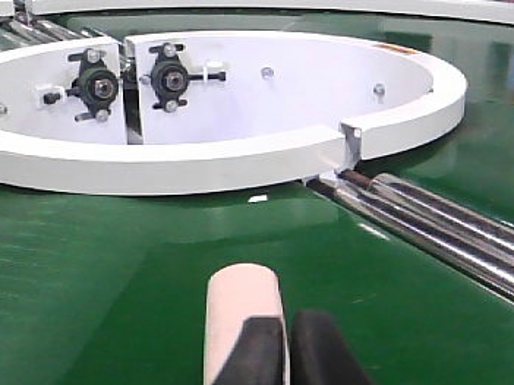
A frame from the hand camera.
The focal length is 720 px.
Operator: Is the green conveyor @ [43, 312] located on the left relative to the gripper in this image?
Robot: Yes
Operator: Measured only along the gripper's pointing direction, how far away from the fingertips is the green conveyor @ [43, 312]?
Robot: About 30.0 cm
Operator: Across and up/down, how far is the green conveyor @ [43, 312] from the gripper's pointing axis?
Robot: Left 14.9 cm and down 16.9 cm
